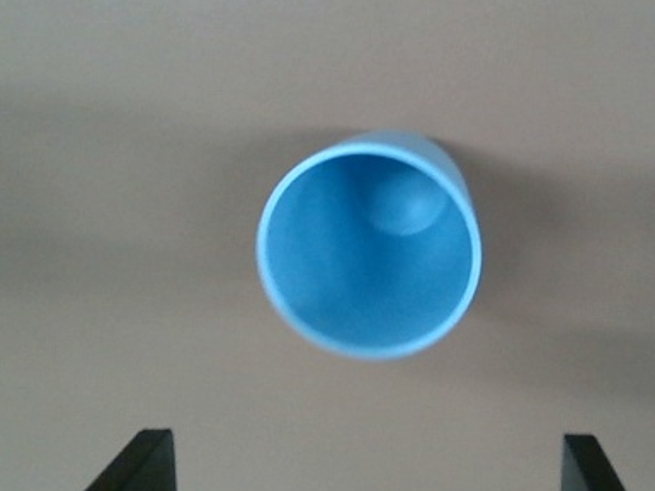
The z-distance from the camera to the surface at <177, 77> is 0.328 m.
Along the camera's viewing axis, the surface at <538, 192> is 0.308 m out.
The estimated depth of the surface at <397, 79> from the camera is 0.306 m.
